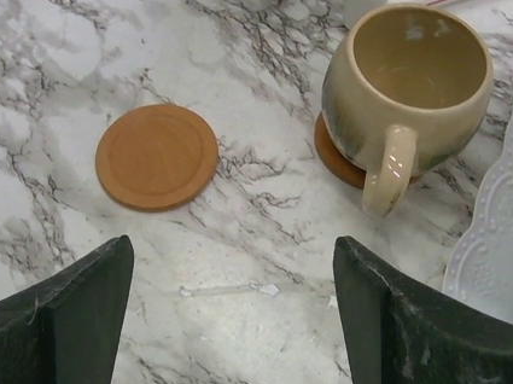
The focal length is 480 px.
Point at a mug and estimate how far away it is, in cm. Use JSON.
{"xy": [407, 86], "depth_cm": 32.8}
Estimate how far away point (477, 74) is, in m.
0.281
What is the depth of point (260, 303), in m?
0.303
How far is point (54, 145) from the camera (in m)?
0.360
